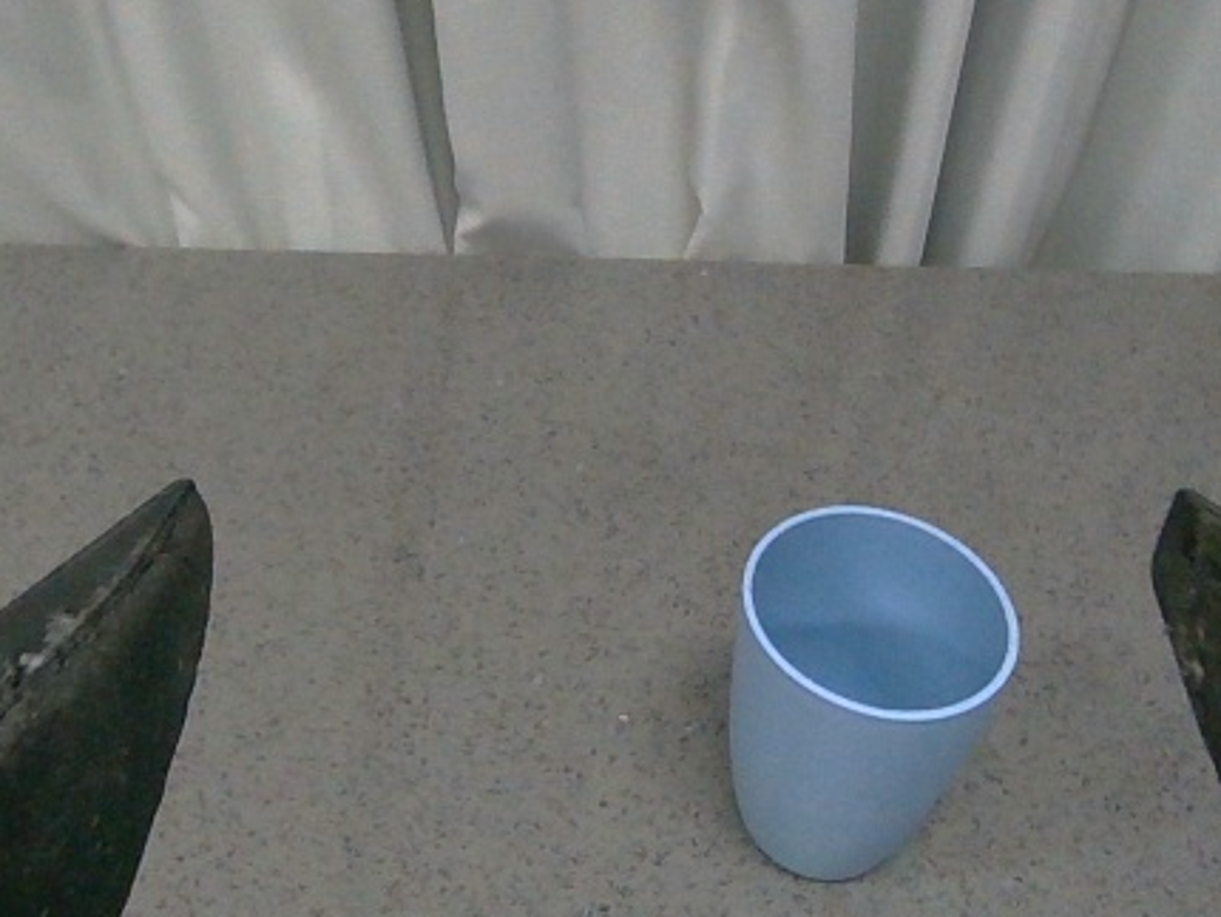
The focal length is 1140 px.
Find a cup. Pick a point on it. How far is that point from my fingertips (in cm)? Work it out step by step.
Where the fingertips would meet: pixel (687, 523), depth ~ 10.2 cm
Cup: pixel (878, 640), depth ~ 37.6 cm
Ahead = object depth - fingertip depth = 37.6 - 10.2 = 27.4 cm
Right of the fingertips ~ 9.2 cm
Down from the fingertips ~ 8.9 cm
Total distance = sqrt(ahead**2 + right**2 + down**2) = sqrt(27.4**2 + 9.2**2 + 8.9**2) = 30.2 cm
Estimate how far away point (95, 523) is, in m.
0.46
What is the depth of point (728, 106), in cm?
61.3
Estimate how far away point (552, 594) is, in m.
0.46
